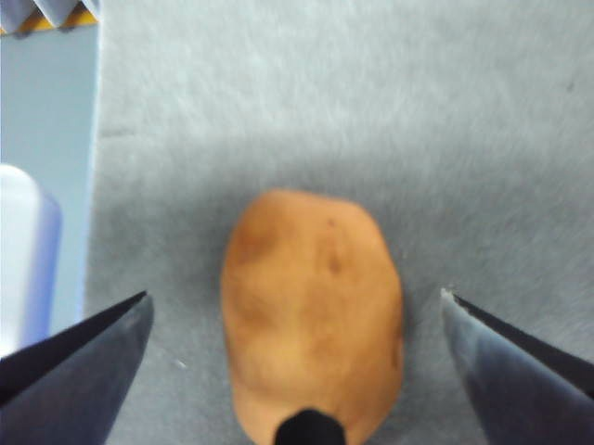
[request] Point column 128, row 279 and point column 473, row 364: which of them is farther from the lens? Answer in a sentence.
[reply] The farther one is point column 128, row 279.
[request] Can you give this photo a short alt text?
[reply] A rounded orange-brown object, resembling a potato, lies on a grey surface between two gripper fingers.
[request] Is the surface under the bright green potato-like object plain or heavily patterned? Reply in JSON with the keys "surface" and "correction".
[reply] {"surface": "mostly plain grey", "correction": "The potato-like object is orange-brown, not bright green."}
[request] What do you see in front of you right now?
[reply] I see a lumpy orange-brown object that looks like a potato on a grey surface, with my gripper fingers on either side and part of a white object at the left edge.
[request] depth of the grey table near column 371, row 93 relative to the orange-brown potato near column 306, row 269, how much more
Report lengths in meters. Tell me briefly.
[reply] by 0.102 m
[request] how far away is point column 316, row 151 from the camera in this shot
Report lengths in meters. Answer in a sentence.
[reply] I'd say 0.209 m.
